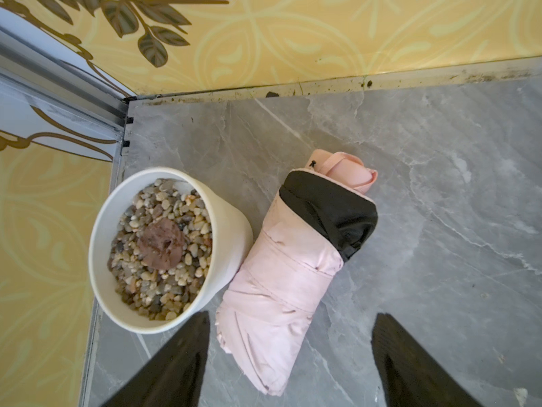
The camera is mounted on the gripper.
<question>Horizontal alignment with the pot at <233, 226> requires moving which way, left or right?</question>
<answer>left</answer>
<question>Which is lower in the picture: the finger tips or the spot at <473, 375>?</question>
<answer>the spot at <473, 375></answer>
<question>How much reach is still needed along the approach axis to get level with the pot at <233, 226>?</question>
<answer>69 mm</answer>
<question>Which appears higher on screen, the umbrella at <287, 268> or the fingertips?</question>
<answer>the umbrella at <287, 268></answer>
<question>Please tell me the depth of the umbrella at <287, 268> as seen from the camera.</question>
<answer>151 mm</answer>
